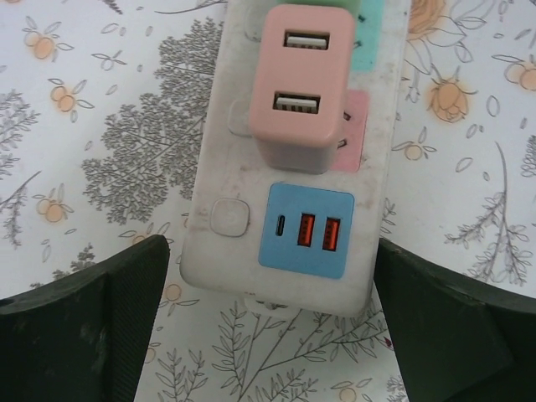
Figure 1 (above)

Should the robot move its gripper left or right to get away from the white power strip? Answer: right
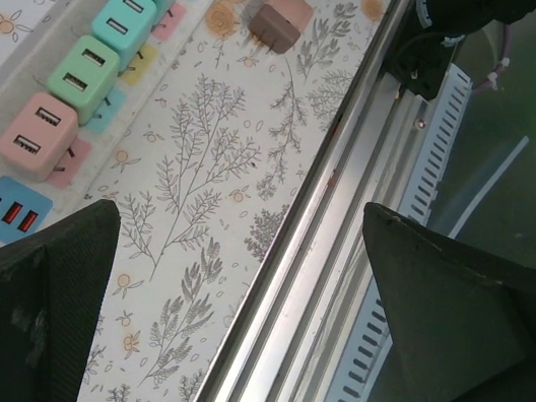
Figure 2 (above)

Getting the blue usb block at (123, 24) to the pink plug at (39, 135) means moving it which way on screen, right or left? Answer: left
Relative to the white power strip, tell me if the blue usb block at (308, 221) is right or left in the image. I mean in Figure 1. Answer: right
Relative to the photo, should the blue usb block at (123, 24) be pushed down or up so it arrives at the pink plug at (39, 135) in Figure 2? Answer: down
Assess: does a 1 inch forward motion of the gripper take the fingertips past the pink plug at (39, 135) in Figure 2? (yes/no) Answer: no
